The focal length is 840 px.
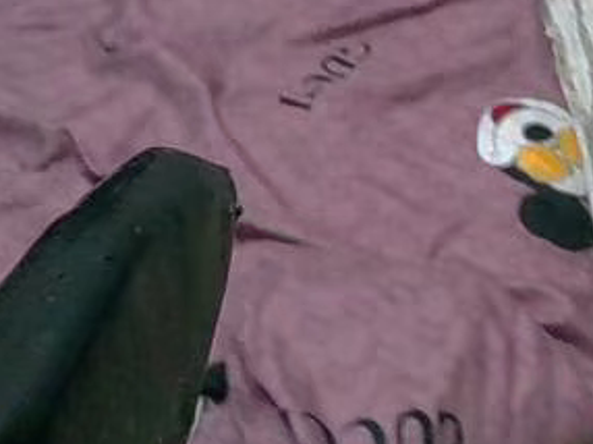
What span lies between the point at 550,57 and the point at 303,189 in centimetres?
23.8

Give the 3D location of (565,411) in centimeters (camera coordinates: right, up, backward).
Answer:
(13.1, -9.3, -40.8)

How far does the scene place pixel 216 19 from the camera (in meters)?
0.643

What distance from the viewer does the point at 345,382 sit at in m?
0.391

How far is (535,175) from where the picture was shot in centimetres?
54.1

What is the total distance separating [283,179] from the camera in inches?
21.02

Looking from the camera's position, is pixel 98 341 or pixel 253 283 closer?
pixel 98 341

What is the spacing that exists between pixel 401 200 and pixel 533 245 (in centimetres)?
8.6

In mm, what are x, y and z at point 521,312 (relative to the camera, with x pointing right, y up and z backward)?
(115, -47, -427)

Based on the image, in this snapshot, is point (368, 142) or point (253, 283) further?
point (368, 142)

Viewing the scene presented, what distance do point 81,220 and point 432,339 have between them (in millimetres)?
334

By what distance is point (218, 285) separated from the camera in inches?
4.04

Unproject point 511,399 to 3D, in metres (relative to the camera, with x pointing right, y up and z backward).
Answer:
(0.101, -0.084, -0.397)

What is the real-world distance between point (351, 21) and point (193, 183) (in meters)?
0.572

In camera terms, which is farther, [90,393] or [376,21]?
[376,21]

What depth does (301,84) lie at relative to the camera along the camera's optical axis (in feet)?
1.954

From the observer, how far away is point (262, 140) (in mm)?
555

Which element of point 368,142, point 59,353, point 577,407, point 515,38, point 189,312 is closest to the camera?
point 59,353

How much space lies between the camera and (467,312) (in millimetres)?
411

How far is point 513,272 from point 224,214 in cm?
40.0

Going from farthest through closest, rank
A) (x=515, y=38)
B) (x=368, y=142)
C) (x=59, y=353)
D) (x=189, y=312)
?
(x=515, y=38) → (x=368, y=142) → (x=189, y=312) → (x=59, y=353)

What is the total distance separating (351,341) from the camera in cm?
40.3
